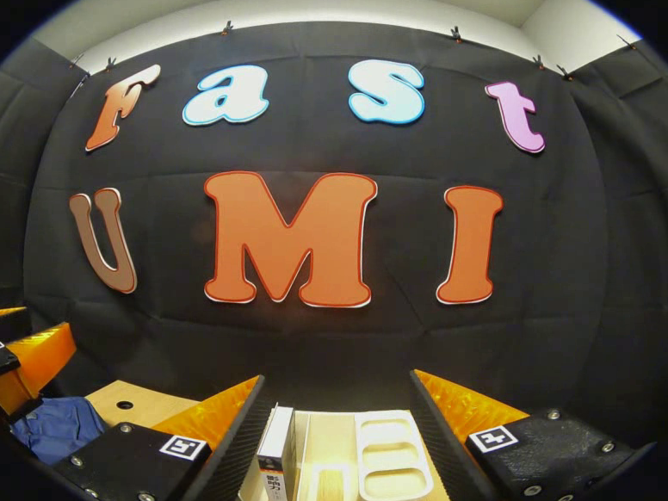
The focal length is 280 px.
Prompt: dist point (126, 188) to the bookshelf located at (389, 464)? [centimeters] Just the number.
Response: 81.0

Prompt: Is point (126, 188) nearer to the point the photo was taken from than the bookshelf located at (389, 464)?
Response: No

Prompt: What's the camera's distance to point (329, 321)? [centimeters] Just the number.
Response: 56.7

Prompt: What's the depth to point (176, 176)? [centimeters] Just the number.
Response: 52.4

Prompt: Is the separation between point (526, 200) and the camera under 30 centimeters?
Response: No

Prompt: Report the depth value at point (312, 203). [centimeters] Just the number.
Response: 52.5

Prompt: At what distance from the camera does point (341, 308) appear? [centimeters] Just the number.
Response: 56.1

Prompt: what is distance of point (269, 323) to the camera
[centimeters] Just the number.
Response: 56.5

